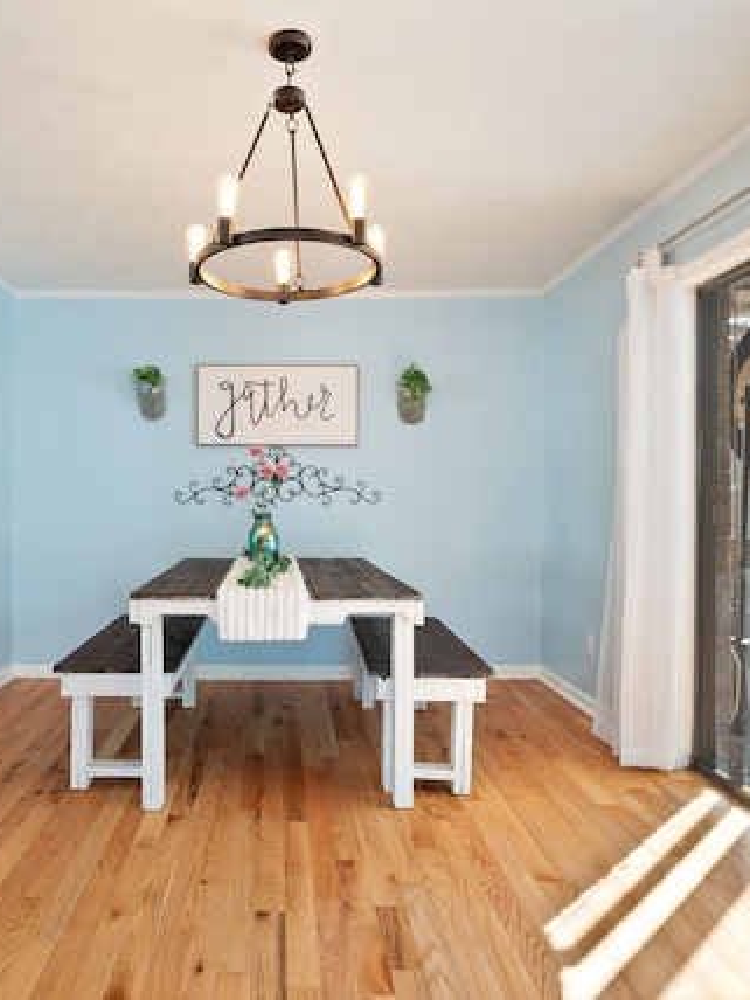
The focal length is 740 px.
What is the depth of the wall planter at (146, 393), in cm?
427.3
